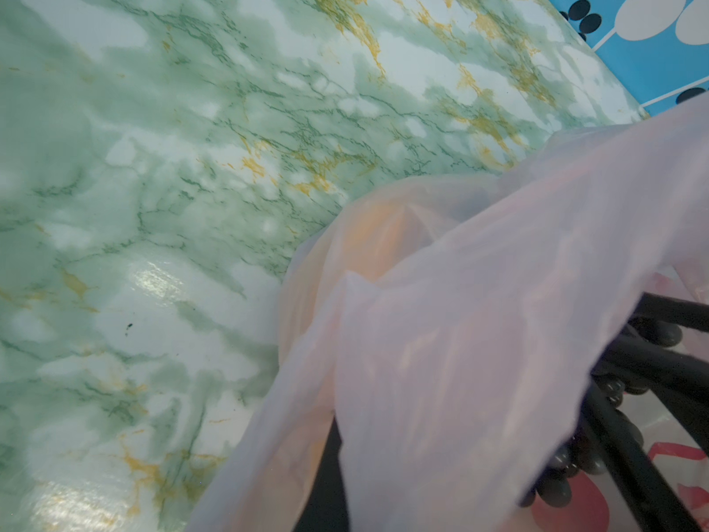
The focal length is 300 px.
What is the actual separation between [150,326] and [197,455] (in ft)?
0.196

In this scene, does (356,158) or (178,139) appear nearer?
(178,139)

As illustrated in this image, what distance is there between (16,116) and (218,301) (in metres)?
0.115

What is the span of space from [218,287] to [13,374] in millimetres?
81

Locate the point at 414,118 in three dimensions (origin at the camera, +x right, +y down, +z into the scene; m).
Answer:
(0.044, -0.101, 0.215)

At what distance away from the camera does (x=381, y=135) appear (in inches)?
7.92

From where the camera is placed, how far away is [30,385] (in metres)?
0.119

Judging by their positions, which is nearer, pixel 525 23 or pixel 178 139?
pixel 178 139

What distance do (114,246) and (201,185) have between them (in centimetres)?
4.7

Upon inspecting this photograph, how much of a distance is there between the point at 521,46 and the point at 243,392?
1.171 ft

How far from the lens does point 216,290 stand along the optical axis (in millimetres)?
149

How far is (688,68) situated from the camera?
350 mm

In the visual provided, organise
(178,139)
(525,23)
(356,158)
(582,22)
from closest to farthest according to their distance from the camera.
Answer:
(178,139), (356,158), (525,23), (582,22)

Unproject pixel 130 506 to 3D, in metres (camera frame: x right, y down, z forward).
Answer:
(-0.095, 0.094, 0.127)

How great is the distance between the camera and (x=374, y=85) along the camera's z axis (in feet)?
0.669

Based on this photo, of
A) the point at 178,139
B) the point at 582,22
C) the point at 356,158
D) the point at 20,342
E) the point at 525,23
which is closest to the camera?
the point at 20,342

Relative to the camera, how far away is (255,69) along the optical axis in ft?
0.558

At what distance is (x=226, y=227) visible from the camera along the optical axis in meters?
0.154

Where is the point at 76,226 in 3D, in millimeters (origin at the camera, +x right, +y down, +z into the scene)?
(-125, -17, 129)

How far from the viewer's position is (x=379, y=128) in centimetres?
20.1

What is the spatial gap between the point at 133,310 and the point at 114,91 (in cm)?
10.2

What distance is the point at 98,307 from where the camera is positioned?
130 mm

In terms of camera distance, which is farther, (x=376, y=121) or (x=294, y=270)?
(x=376, y=121)
